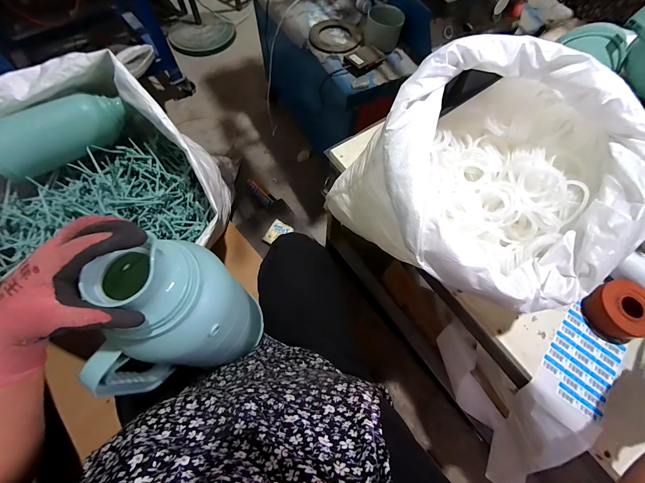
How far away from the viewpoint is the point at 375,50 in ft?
2.640

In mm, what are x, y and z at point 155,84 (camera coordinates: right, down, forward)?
(-871, -820, 1487)

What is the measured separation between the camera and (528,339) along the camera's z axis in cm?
51.3

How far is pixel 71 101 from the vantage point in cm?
75.2

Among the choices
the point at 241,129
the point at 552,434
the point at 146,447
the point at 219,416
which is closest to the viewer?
the point at 146,447

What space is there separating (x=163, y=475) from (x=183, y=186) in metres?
0.805

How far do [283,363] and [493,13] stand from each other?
1.019m

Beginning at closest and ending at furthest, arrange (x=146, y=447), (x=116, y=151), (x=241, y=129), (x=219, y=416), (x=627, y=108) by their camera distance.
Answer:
(x=146, y=447), (x=219, y=416), (x=627, y=108), (x=116, y=151), (x=241, y=129)

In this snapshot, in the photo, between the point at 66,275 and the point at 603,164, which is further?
the point at 603,164

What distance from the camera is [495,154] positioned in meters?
0.484

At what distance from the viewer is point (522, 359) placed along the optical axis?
1.631 feet

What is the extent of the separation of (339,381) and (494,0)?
99.4 centimetres

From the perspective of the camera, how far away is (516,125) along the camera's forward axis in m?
0.452

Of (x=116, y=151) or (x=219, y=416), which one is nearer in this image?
(x=219, y=416)

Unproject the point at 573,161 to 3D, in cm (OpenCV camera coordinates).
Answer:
(39.9, -12.8, 45.4)

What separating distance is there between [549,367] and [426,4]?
34.50 inches

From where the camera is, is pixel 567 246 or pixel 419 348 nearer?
pixel 567 246

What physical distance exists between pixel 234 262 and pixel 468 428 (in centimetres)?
89.6

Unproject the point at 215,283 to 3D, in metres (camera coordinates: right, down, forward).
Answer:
(-0.126, 0.049, 0.336)

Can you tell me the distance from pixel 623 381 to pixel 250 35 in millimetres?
2152

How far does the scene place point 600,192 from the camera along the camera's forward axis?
408 mm

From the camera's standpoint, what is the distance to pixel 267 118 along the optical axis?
1261 millimetres

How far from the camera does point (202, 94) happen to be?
5.071 feet
